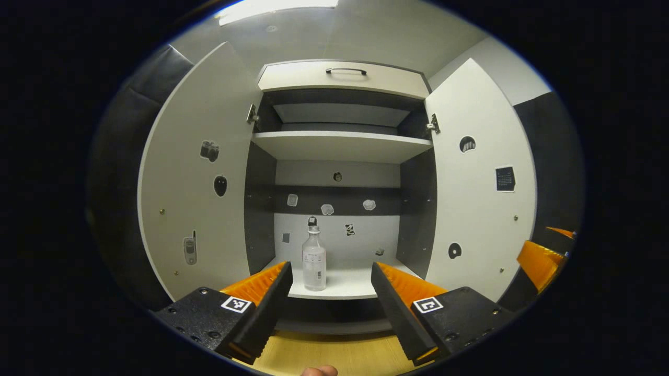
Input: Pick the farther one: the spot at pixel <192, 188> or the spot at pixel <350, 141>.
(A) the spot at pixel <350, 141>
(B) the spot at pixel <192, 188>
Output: (A)
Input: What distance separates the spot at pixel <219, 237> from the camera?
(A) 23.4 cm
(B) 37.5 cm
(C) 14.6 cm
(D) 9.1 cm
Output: (A)
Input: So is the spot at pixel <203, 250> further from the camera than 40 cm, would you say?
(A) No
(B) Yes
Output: (A)
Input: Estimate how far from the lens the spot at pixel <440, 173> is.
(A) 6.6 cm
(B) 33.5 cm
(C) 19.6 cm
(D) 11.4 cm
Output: (B)
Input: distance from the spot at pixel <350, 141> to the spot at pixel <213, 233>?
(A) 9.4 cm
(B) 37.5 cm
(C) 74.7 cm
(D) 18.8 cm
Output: (B)
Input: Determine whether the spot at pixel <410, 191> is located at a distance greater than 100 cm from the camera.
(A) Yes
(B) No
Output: (B)
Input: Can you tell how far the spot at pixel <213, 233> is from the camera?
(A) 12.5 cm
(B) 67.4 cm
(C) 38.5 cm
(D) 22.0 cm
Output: (D)
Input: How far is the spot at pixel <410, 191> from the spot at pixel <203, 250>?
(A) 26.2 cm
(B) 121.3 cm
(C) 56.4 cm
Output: (C)
